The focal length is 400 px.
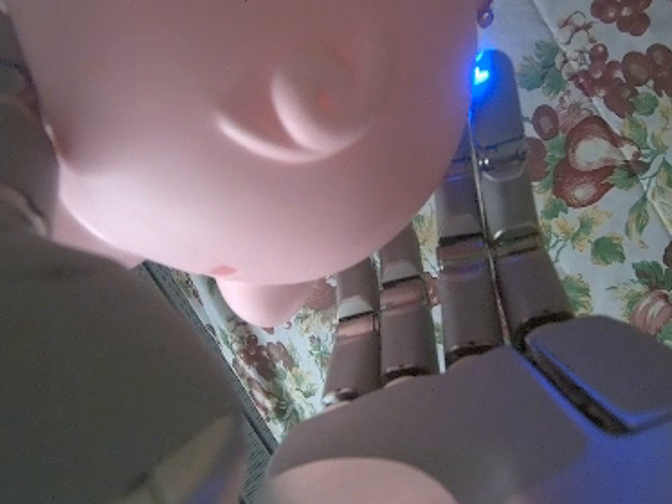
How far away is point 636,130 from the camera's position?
1.317 feet

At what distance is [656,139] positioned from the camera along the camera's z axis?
0.40 meters

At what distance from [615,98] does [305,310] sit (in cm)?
47.2

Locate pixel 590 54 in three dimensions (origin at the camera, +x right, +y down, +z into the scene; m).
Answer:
(0.272, -0.194, 0.410)

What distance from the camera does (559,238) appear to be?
1.476ft

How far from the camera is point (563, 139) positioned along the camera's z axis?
433mm

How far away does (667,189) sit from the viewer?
39.6 cm

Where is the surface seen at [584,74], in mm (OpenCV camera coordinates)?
(270, -177, 415)

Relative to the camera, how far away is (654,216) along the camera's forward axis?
1.330 ft

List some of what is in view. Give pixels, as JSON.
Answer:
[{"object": "pink piggy bank", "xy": [235, 107]}]

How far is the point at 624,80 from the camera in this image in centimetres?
40.0

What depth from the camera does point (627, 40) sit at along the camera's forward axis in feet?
1.29
